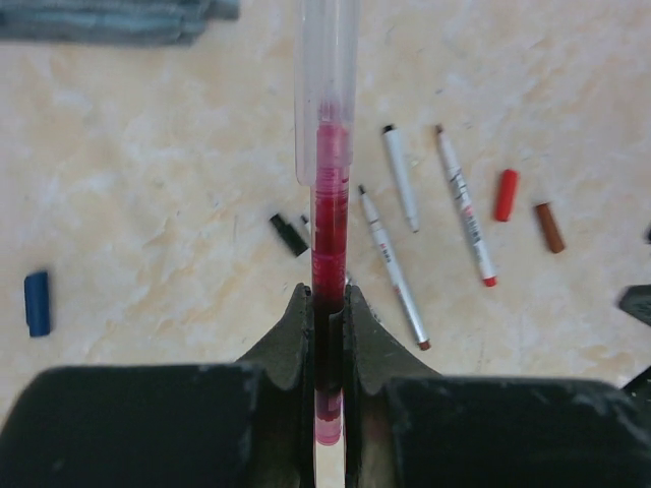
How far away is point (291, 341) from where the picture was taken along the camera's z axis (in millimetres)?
93

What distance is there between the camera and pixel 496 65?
0.328 metres

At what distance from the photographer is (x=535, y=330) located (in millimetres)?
333

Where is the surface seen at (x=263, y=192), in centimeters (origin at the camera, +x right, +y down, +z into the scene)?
(-4.9, -3.8, 29.0)

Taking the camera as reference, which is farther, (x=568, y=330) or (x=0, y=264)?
(x=568, y=330)

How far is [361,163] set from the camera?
304mm

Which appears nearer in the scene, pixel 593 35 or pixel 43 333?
pixel 43 333

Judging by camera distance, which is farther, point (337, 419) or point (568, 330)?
point (568, 330)

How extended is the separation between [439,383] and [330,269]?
74 millimetres

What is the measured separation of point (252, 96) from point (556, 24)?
271mm

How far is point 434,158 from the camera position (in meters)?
0.316

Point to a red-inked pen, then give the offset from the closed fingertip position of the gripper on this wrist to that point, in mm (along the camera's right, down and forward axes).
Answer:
(328, 214), offset (-2, -27, -49)

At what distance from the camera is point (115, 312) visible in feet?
0.882

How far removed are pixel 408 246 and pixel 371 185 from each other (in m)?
0.055

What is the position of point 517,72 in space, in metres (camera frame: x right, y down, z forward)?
(0.157, -0.145, 0.332)

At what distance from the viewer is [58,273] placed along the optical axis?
262 mm

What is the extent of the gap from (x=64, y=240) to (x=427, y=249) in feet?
0.853

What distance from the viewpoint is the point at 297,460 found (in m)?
0.073
